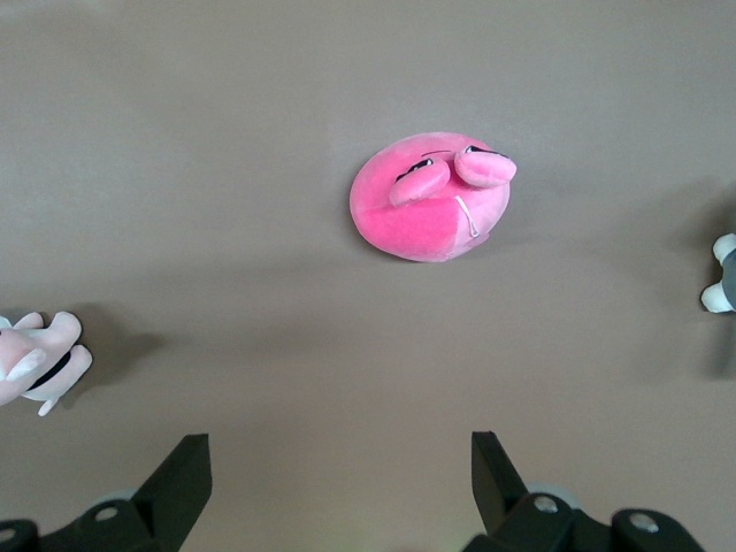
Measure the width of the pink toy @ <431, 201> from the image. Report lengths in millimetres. Roughly 177 millimetres.
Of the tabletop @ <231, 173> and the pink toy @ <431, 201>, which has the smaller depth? The pink toy.
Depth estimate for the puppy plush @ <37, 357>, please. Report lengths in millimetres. Roughly 513 millimetres.
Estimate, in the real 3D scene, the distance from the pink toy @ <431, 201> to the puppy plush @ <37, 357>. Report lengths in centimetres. Roughly 48.6 centimetres.
